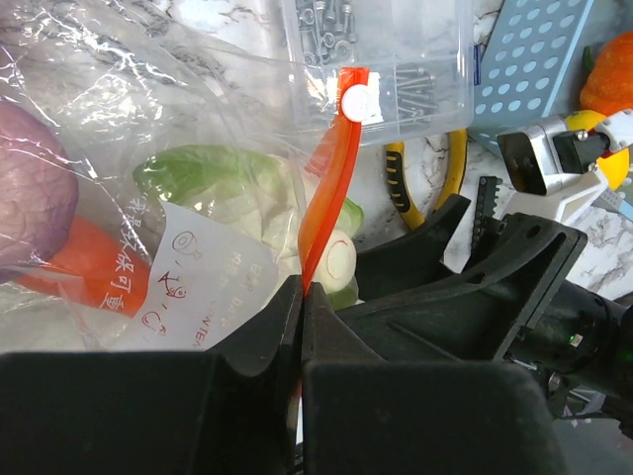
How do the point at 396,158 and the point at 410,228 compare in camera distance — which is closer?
the point at 396,158

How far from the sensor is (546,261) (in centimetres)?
16.9

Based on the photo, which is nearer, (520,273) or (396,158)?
(520,273)

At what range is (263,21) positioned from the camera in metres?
0.236

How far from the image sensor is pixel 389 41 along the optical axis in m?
0.274

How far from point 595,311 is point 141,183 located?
0.268 metres

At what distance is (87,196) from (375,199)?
7.78 inches

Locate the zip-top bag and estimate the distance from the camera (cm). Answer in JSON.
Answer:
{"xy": [119, 98], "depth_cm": 21.0}

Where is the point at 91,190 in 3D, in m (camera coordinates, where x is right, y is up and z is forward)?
(-0.128, 0.029, 0.216)

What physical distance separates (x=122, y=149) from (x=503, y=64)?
28.2cm

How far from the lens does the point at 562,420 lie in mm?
550

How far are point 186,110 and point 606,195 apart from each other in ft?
1.104

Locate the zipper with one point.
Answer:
(326, 187)

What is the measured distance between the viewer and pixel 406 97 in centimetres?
27.8

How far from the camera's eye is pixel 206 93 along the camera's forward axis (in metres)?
0.231

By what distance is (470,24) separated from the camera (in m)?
0.261

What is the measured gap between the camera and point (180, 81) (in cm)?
22.3

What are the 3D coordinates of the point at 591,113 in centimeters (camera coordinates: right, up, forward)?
(25.3, 12.0, 35.5)

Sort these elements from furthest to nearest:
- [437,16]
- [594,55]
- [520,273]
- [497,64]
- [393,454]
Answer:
[594,55] → [497,64] → [437,16] → [520,273] → [393,454]
